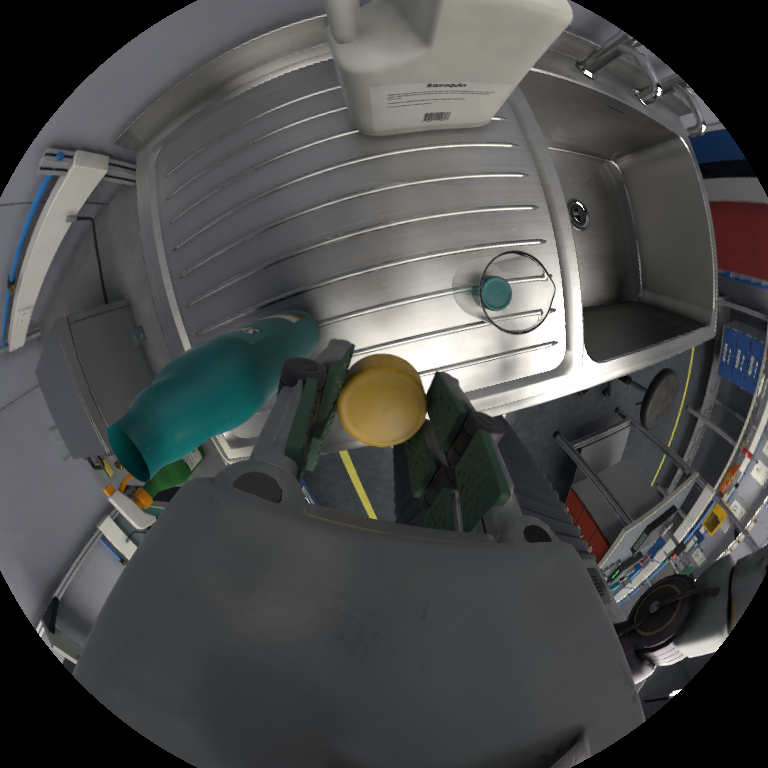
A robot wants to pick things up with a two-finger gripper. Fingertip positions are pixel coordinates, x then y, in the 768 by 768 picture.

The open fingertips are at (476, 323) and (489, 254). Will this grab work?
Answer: Yes

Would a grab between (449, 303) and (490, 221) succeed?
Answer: No

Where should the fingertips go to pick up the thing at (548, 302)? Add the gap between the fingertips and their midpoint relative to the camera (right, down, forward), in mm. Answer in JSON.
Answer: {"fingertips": [[478, 326], [483, 249]], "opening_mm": 90, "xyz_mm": [110, -108, 262]}

